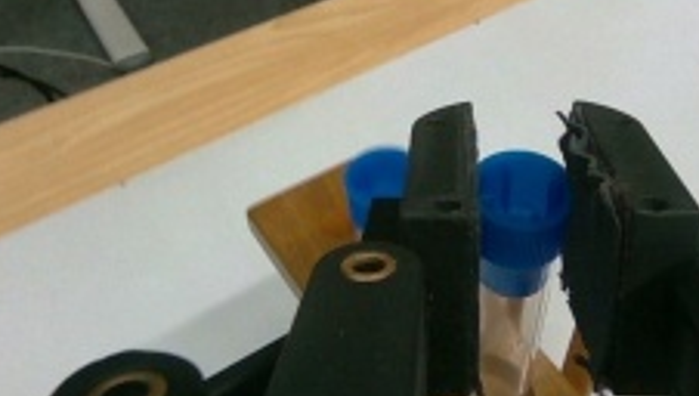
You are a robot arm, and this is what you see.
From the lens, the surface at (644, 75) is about 33 centimeters away.
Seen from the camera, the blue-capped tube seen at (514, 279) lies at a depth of 9 centimeters.
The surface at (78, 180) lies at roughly 34 centimeters from the camera.
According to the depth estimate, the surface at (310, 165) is 30 centimeters from the camera.
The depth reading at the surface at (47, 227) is 29 centimeters.
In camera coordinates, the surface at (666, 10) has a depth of 36 centimeters.
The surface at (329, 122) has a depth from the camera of 32 centimeters.
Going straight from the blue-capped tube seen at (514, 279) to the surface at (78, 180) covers 29 centimeters.
